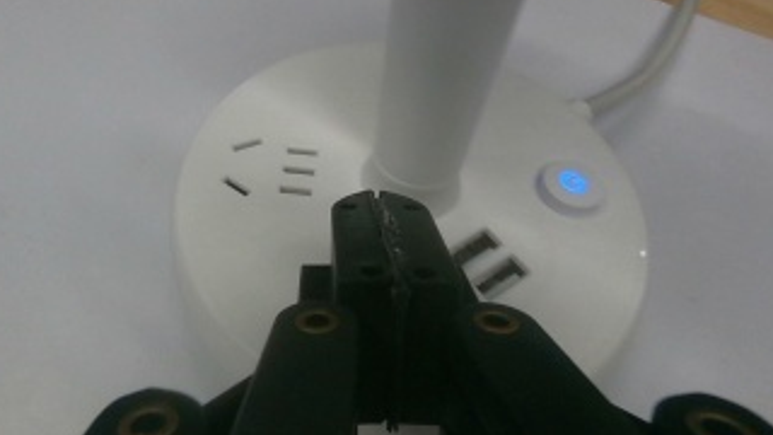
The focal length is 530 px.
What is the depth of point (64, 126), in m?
0.179
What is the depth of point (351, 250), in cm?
8.4
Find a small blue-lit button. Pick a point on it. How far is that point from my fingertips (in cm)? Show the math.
Where the fingertips would meet: pixel (364, 243), depth ~ 11.2 cm
Small blue-lit button: pixel (571, 189), depth ~ 12.7 cm
Ahead = object depth - fingertip depth = 12.7 - 11.2 = 1.5 cm
Right of the fingertips ~ 5.2 cm
Down from the fingertips ~ -1.2 cm
Total distance = sqrt(ahead**2 + right**2 + down**2) = sqrt(1.5**2 + 5.2**2 + (-1.2)**2) = 5.5 cm
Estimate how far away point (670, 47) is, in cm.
21.0
